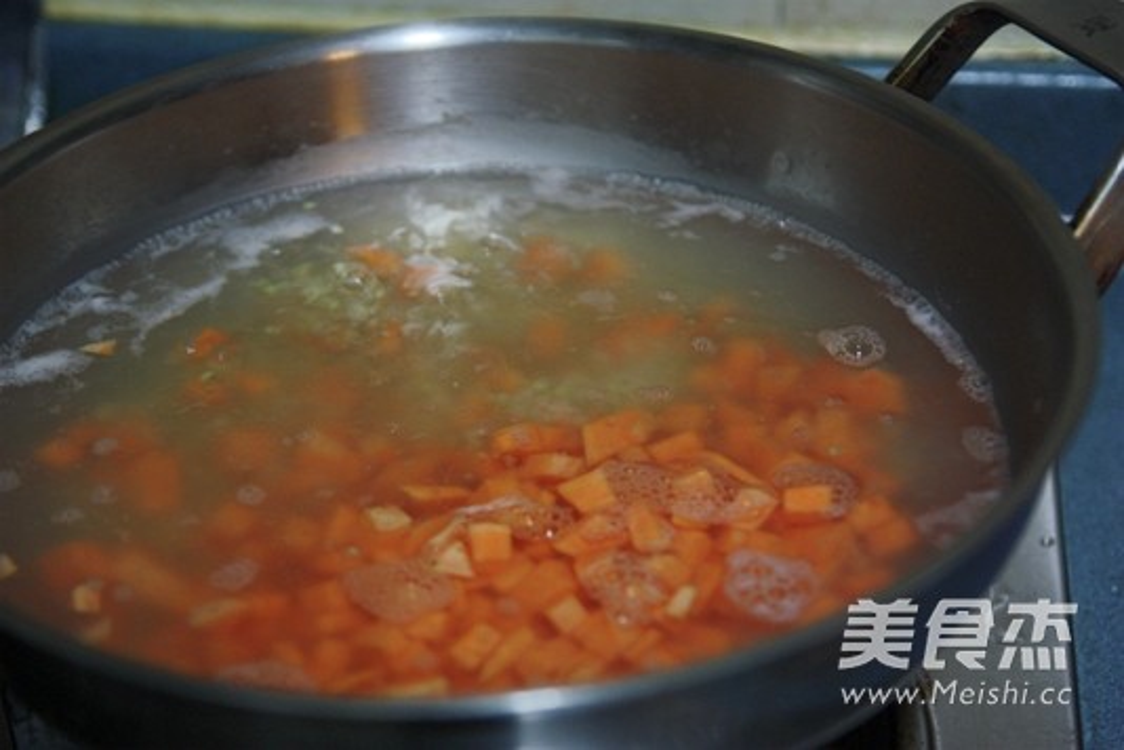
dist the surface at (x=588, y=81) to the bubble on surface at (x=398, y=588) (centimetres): 20.8
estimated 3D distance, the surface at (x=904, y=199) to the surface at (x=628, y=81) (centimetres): 9.7
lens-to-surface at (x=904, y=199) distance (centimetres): 68.7
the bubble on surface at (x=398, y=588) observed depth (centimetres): 58.5
